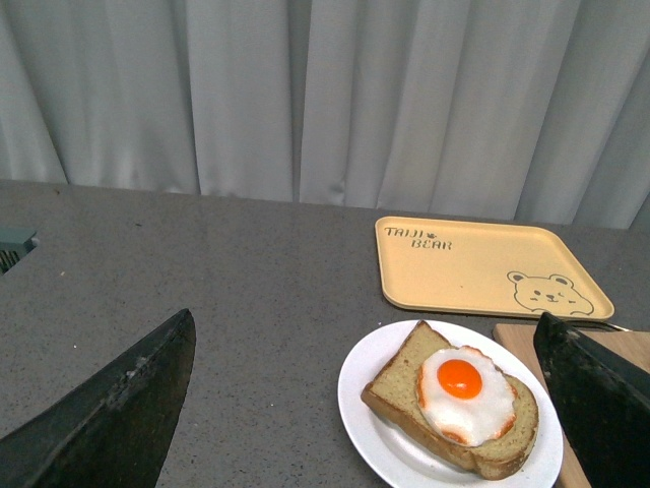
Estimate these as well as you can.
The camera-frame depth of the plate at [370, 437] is 342 millimetres.
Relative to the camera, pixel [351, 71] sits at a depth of 615 millimetres.
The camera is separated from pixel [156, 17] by 592 millimetres.
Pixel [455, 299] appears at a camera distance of 544 millimetres.
